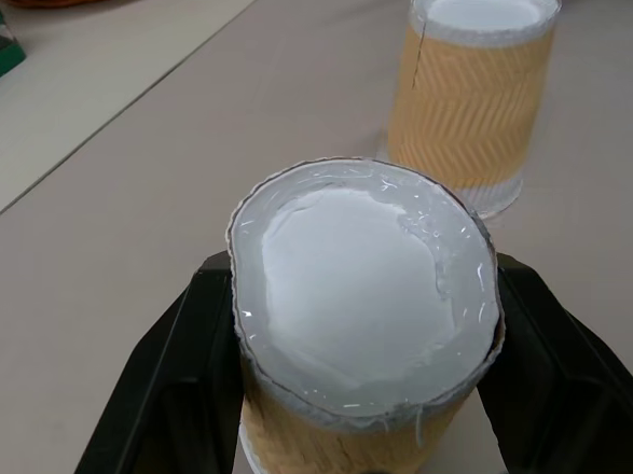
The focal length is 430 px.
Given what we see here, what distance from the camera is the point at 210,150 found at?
240mm

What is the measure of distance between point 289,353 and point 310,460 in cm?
2.4

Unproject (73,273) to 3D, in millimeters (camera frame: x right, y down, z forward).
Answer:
(-111, 17, 193)

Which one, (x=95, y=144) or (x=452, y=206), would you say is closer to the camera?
(x=452, y=206)

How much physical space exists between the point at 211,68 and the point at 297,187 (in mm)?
253

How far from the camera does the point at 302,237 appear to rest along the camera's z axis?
7.7cm

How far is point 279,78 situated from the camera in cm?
28.2

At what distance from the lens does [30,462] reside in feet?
0.47

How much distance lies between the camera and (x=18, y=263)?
200mm

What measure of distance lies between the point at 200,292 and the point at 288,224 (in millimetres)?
20

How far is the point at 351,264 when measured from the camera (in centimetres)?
7.4

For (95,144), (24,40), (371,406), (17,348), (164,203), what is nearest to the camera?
(371,406)

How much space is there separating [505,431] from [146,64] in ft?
1.08

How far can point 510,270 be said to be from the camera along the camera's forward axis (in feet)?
0.25

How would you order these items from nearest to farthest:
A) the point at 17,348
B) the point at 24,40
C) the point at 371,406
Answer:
the point at 371,406 < the point at 17,348 < the point at 24,40

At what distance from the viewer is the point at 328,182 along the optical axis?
0.275 ft

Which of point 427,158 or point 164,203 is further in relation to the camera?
point 164,203

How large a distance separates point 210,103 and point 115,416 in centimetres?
24.2

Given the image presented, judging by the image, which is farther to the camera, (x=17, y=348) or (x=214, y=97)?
(x=214, y=97)

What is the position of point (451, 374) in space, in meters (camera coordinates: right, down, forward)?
(0.020, 0.020, 0.063)

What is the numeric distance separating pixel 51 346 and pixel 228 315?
139 mm

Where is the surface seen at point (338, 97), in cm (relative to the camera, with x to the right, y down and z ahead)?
(1.3, -8.6, 26.0)

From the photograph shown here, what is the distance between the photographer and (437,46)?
14.9cm
